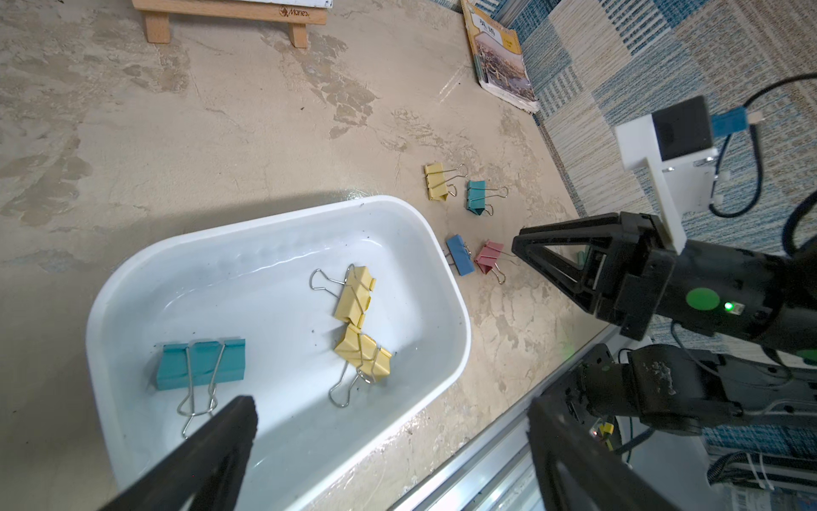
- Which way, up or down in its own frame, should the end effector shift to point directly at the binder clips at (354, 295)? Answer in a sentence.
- For pointing at the binder clips at (354, 295), the required vertical shift in the end effector's frame is down.
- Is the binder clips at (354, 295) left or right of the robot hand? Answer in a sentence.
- With the gripper as reference, the binder clips at (354, 295) sits to the left.
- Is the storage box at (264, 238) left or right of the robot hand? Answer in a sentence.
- With the gripper as reference, the storage box at (264, 238) sits to the left.
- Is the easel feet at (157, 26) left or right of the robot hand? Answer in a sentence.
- With the gripper as reference, the easel feet at (157, 26) sits to the left.
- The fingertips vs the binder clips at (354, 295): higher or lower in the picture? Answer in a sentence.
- In the picture, the fingertips appear lower than the binder clips at (354, 295).
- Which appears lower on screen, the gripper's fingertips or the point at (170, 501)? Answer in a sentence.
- In the image, the point at (170, 501) appears lower than the gripper's fingertips.
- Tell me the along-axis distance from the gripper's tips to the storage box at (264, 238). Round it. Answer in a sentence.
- Moving straight along its axis, the tool tip reaches the level of the storage box at (264, 238) after 13 centimeters.
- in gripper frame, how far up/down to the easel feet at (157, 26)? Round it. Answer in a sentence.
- The up/down offset of the easel feet at (157, 26) from the tool axis, in the tool frame, is 14 centimeters up.
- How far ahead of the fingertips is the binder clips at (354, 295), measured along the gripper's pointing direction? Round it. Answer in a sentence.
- Along the gripper's pointing direction, the binder clips at (354, 295) lies ahead of the fingertips by 16 centimeters.
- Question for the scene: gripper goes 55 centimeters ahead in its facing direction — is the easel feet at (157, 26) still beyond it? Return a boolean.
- false
